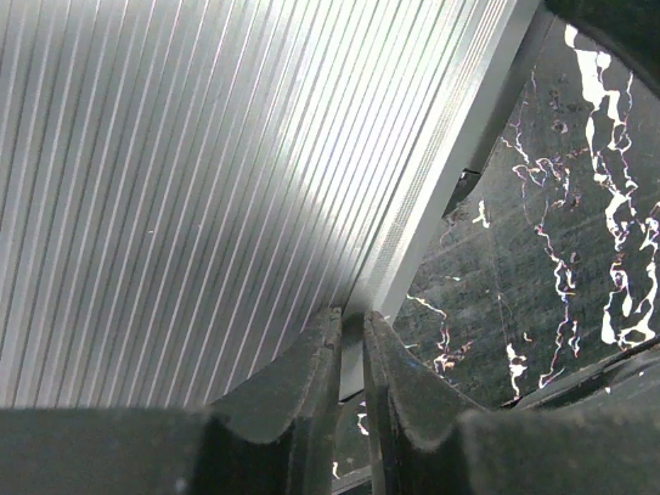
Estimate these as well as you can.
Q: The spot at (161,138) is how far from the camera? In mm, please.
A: Looks like 119 millimetres.
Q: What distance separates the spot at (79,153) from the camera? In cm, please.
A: Its depth is about 11.6 centimetres.
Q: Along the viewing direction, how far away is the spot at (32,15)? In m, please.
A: I'd estimate 0.105 metres.
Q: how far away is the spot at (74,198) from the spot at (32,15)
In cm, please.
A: About 3.7 centimetres apart.
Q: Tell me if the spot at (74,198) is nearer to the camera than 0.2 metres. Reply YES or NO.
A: YES
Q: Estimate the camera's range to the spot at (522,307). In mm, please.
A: The camera is 291 millimetres from the spot at (522,307).
